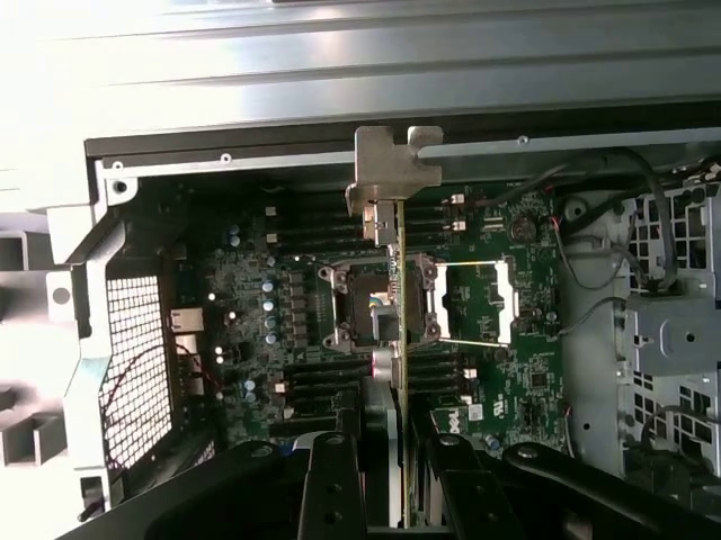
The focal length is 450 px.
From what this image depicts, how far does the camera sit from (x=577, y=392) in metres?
0.376

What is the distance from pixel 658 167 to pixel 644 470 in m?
0.225

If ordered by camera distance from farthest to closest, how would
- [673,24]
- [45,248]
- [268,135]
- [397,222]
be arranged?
1. [673,24]
2. [45,248]
3. [268,135]
4. [397,222]

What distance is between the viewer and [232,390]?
356 mm

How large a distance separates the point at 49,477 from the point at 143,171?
1.073ft

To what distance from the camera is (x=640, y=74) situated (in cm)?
36.5

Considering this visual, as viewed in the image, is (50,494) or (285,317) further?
(50,494)

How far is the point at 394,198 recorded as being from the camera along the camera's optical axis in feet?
0.447

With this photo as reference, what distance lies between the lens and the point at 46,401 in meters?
0.368

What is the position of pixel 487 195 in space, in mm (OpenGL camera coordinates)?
(100, 63, -348)

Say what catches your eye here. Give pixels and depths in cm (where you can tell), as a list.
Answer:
- open CPU socket (366, 297)
- gpu (402, 339)
- motherboard (260, 326): 35.5 cm

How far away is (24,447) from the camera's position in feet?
1.117

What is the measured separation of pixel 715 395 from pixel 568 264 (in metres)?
0.125

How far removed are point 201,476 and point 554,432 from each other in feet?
1.145

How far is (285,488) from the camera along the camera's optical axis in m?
0.099

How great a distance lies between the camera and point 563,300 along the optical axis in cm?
36.6

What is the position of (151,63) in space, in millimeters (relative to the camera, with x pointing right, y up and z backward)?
(-172, 176, -364)

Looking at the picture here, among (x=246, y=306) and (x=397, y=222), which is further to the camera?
(x=246, y=306)
